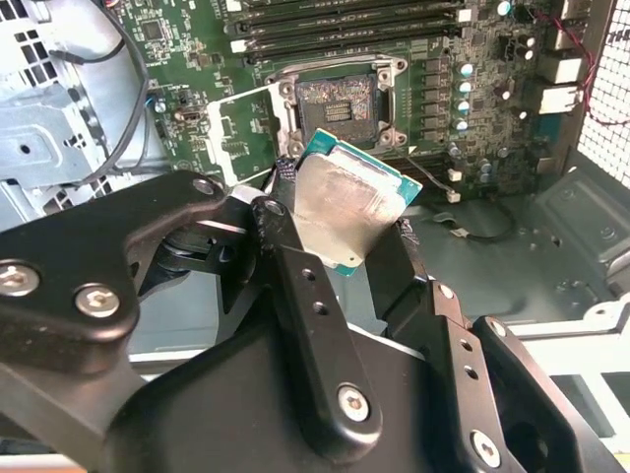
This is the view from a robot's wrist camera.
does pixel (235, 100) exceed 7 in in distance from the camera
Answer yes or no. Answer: Yes.
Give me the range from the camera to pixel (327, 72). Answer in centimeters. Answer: 27.9 cm.
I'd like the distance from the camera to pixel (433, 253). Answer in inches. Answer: 11.7 in.
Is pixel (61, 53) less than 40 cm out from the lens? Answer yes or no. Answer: Yes.
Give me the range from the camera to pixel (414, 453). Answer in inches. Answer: 2.6 in.
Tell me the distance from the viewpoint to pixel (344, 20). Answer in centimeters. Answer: 25.9 cm.
